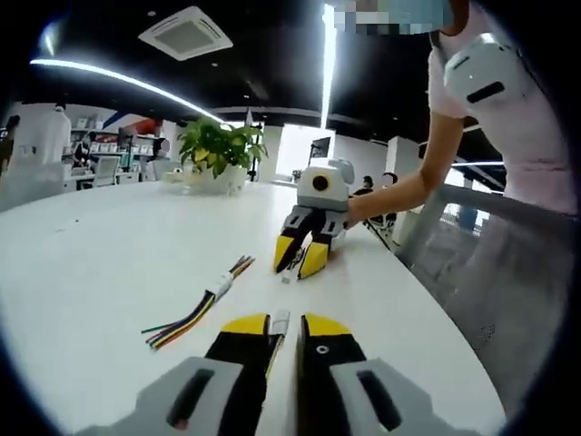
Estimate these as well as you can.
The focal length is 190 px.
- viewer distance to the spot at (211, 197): 639mm
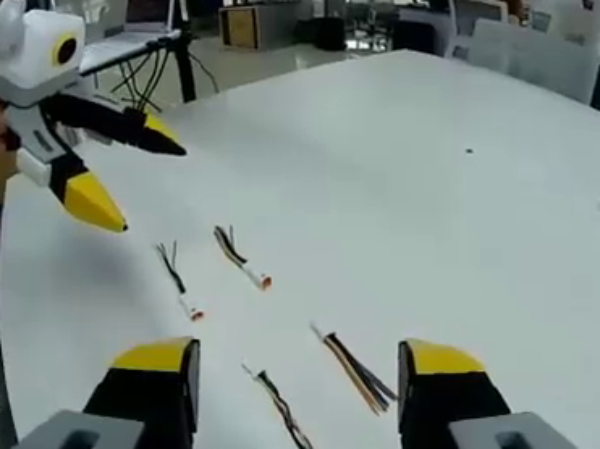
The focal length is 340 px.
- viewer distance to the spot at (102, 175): 429mm
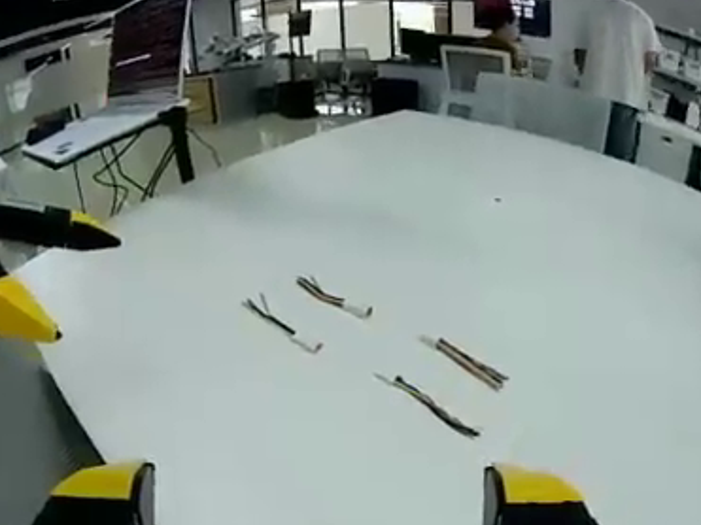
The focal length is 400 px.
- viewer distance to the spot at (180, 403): 269mm
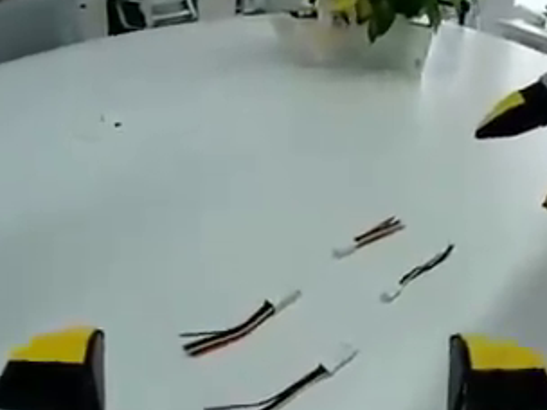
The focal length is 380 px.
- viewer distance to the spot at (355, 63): 754mm
